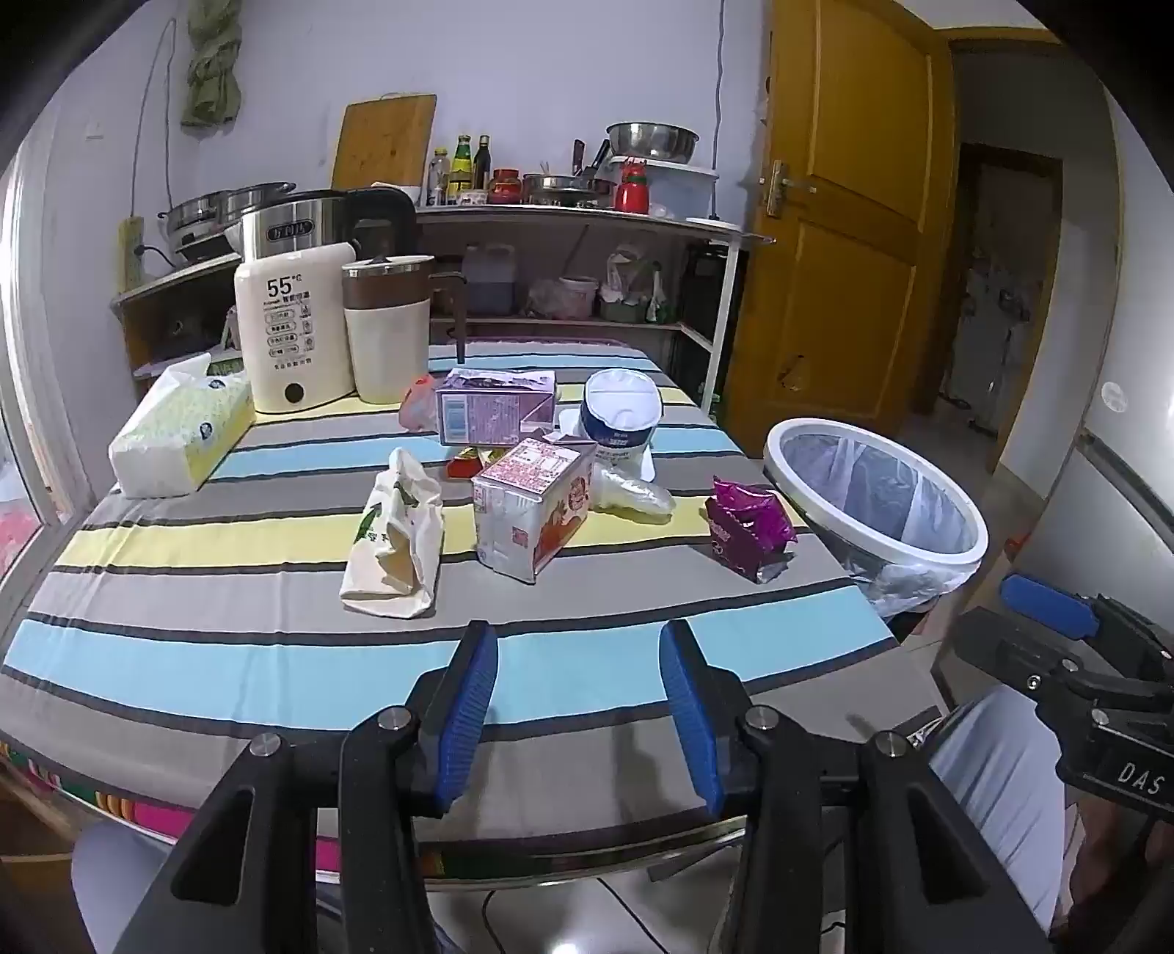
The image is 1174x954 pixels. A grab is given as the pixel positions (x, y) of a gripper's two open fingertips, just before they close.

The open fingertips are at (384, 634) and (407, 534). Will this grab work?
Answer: No

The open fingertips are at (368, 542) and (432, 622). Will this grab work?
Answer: No

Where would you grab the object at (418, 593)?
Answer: [[332, 547], [458, 545]]

